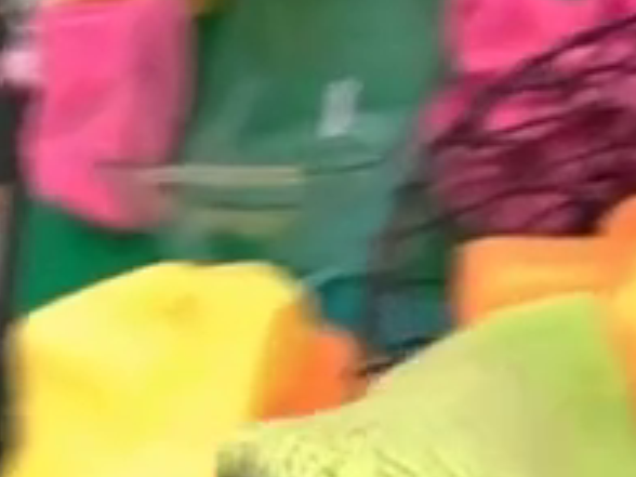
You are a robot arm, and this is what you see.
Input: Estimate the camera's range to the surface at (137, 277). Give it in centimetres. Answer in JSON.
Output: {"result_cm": 51.6}
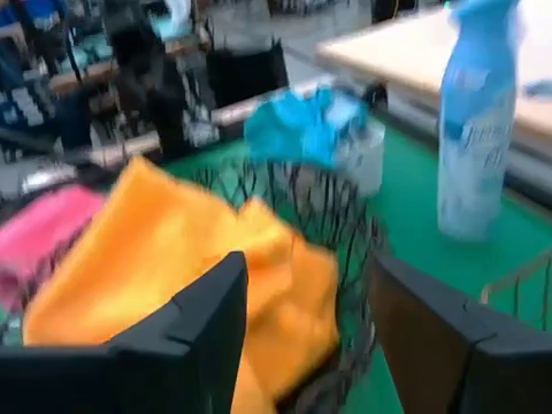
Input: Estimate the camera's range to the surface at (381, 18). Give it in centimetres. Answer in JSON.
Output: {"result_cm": 408.5}
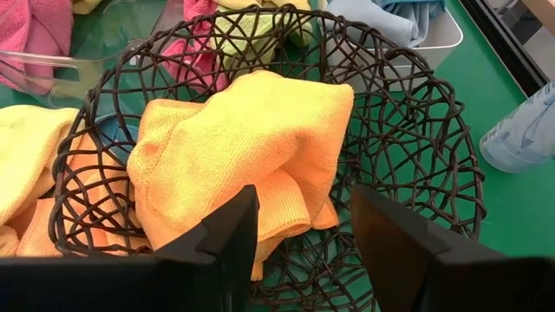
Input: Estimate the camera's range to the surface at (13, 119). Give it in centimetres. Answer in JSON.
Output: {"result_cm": 27.6}
